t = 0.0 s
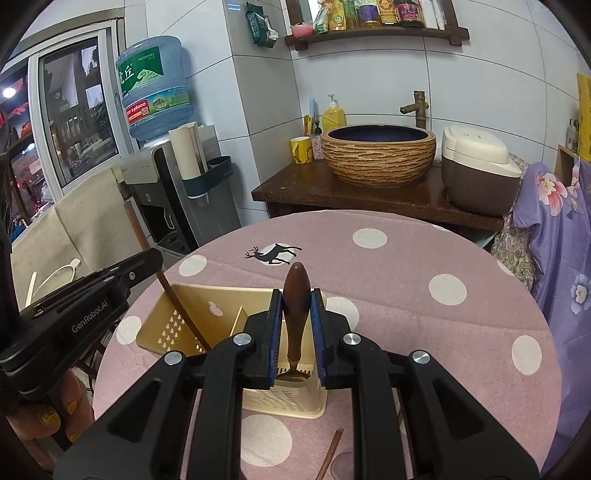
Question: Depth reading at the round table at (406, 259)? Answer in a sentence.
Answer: I'd say 37.6cm.

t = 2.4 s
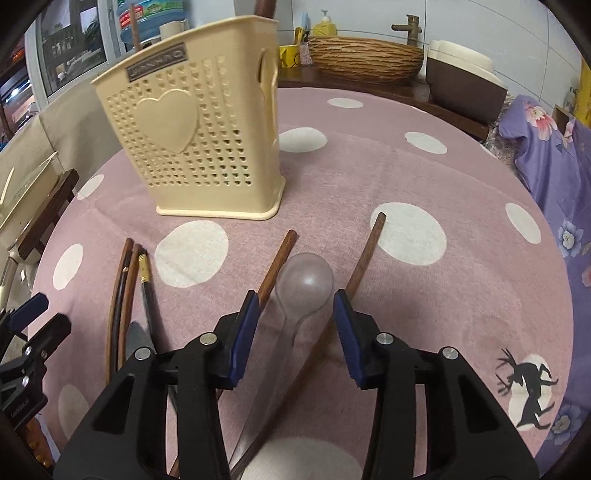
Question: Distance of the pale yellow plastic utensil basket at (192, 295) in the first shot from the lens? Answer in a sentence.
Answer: It's roughly 18.6cm from the lens.

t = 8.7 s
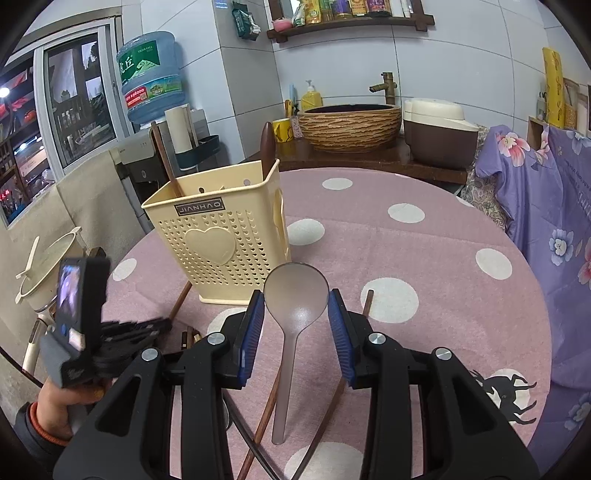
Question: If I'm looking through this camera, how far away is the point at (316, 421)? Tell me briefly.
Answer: Looks like 15.0cm.

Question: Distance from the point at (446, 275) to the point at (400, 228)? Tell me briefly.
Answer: Roughly 11.9cm.

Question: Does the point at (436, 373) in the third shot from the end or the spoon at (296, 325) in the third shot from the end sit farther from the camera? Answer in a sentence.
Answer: I think the spoon at (296, 325) in the third shot from the end.

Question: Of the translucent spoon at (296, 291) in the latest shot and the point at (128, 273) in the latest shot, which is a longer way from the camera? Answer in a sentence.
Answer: The point at (128, 273) in the latest shot sits farther back.

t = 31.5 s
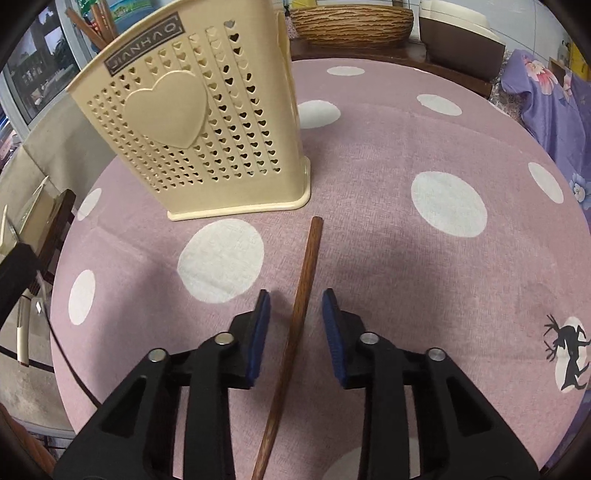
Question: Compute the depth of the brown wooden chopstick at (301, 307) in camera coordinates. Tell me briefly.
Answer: Roughly 12.6cm.

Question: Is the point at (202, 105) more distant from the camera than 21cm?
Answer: no

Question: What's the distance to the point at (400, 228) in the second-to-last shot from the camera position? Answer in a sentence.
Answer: I'd say 34.7cm.

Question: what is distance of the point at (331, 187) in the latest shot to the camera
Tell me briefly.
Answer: 17.5cm.

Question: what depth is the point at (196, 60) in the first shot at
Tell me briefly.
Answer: 58.6cm.

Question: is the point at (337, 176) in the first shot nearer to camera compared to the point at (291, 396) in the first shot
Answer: no

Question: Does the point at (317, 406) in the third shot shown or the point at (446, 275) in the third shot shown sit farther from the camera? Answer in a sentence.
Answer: The point at (446, 275) in the third shot shown sits farther back.

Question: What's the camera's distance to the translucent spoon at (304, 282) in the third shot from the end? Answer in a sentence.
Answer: The depth is 14.2cm.

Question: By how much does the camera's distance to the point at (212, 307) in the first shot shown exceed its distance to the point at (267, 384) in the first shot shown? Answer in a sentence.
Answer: Depth difference is 12.9cm.

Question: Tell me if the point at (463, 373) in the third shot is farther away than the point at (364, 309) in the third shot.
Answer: no

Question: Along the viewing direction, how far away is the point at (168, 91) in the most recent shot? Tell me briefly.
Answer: Maybe 8.5cm.

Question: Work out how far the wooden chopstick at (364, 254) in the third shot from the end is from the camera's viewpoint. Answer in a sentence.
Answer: The wooden chopstick at (364, 254) in the third shot from the end sits about 16.1cm away.

